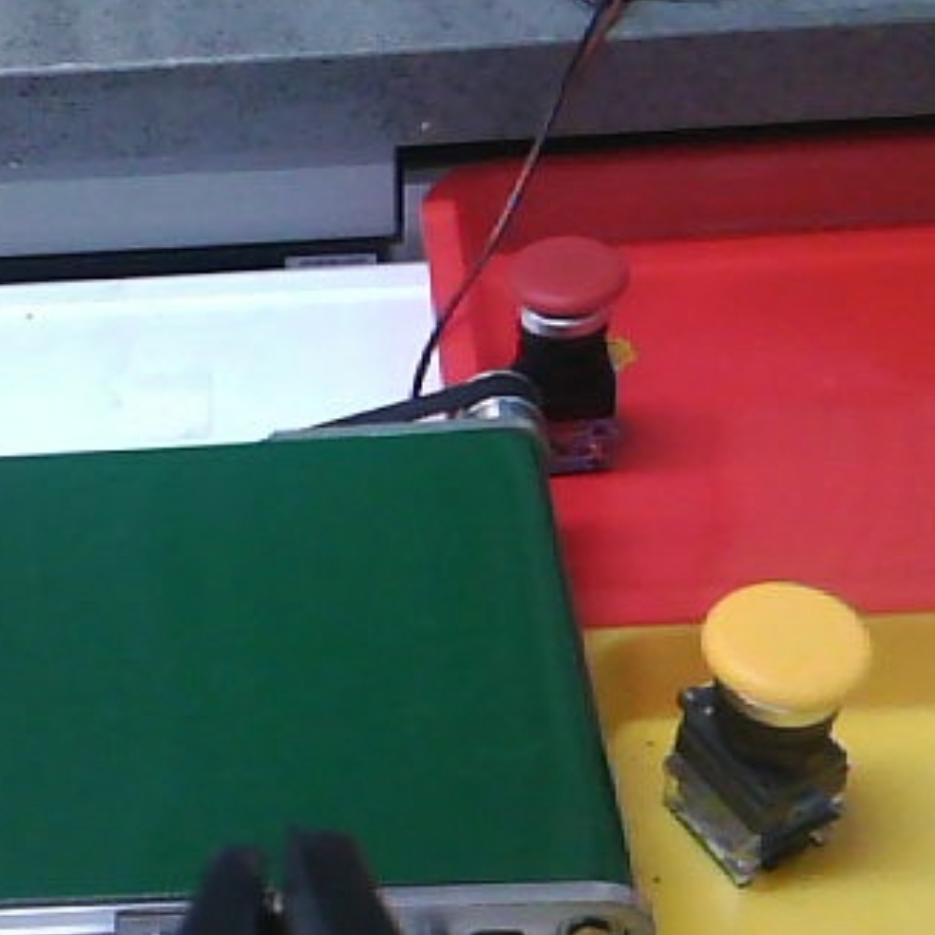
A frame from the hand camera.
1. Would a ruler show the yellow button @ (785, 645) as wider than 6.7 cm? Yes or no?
No.
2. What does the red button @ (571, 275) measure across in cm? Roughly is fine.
4 cm.
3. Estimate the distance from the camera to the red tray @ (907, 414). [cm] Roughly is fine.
49 cm.
